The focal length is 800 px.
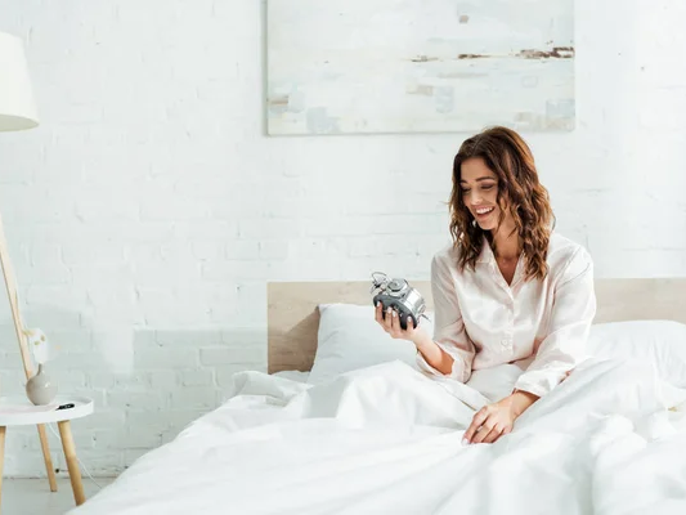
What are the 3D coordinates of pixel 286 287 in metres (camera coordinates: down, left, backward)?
(0.11, 0.20, -2.81)

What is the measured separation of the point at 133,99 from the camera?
115 inches

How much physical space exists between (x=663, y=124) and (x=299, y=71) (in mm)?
1314

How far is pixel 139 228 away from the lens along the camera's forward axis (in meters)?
2.91

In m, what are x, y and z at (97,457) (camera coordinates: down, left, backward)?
(0.74, 0.90, -2.93)

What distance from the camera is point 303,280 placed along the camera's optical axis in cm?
288

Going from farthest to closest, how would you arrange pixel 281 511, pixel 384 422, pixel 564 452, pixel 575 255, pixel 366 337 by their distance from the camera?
pixel 366 337, pixel 575 255, pixel 384 422, pixel 564 452, pixel 281 511

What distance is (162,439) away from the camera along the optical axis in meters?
2.92

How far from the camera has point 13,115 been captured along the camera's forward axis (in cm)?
252

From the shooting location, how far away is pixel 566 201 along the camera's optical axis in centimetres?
284

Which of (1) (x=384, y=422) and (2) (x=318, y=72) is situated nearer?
(1) (x=384, y=422)

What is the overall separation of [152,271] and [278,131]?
68 cm

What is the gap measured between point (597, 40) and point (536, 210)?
1188mm

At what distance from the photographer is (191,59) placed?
292 centimetres

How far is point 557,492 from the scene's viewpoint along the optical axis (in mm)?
1064

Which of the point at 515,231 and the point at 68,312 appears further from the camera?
the point at 68,312

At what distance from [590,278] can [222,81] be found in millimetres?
1593

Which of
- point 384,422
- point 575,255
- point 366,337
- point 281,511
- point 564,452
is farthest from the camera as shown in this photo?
point 366,337

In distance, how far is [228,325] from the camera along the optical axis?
2.91 m

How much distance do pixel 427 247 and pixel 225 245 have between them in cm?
73

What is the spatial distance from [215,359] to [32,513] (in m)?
0.78

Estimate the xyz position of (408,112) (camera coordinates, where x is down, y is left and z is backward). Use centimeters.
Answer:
(-52, -24, -285)

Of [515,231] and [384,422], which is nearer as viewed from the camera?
[384,422]
